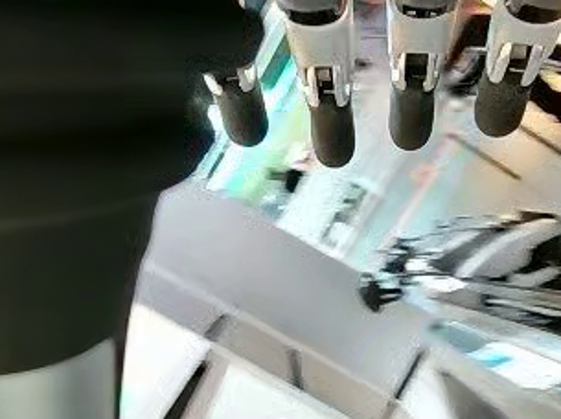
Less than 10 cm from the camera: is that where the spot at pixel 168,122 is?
yes
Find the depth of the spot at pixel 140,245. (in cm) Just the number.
8.6
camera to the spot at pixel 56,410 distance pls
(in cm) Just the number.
9.1
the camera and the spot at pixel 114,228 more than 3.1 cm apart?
yes
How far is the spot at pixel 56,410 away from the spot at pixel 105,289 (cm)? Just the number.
2.5
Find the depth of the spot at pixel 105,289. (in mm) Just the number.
82
